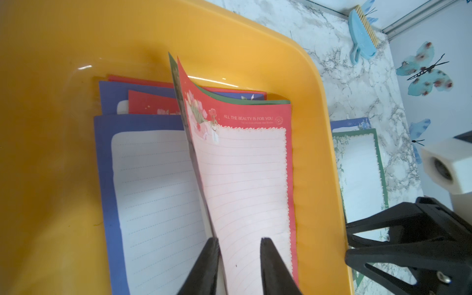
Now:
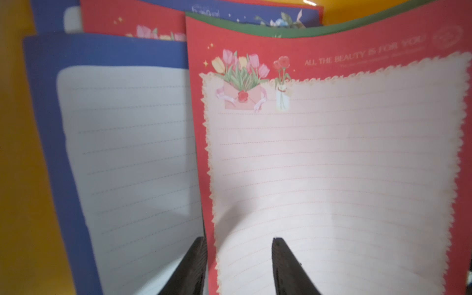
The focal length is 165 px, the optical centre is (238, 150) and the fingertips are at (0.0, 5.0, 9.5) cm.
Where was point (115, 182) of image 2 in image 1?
[139, 200]
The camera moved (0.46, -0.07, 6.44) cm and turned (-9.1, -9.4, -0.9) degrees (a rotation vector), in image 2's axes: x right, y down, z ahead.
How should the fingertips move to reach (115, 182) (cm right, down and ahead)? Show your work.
In image 1: (139, 200)
Lens distortion: small
Without the rotation = (139, 200) rotated by (9.1, 9.4, 0.9) degrees = (175, 169)
Disparity in x = 175 - 115 = 60 px
Pixels from centre = 175 - 238 = -63 px
Depth = (focal length * move right - pixels from centre * move ahead) / disparity = (165 * 0.46 - (-63) * 6.44) / 60 = (75.9 - (-405.72)) / 60 = 481.62 / 60 = 8.0 cm
Right of the camera: about -6.0 cm
Down from the camera: about 1.4 cm
From the fingertips = (right, down, depth) - fingertips = (-6.0, 1.4, 8.0) - (0.0, 5.0, 9.5) = (-6.0, -3.6, -1.5) cm
If I closed now, would that point be between the fingertips? no
